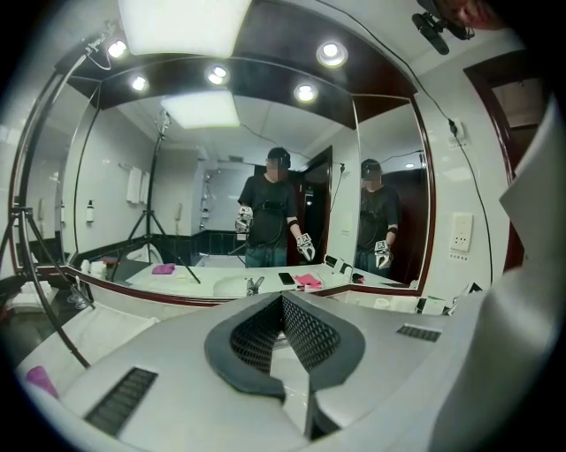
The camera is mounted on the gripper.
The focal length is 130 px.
Question: Let me know the depth of the spot at pixel x=346, y=221. Use m.
Answer: 0.995 metres.

Question: Let me know the depth of the spot at pixel x=232, y=137. Use m.
Answer: 1.436 metres.

Question: Let me know the depth of the spot at pixel x=263, y=290. Use m.
Answer: 0.714 metres.

Question: Let me know the depth of the spot at pixel x=256, y=289. Use m.
Answer: 0.557 metres.

Question: Let me know the depth of the spot at pixel x=263, y=128. Use m.
Answer: 1.254 metres.

Question: Let me know the depth of the spot at pixel x=279, y=184. Use m.
Answer: 1.094 metres.

Question: If I'm looking through this camera, how far away is the spot at pixel x=333, y=251? Use m.
Answer: 1.115 metres.

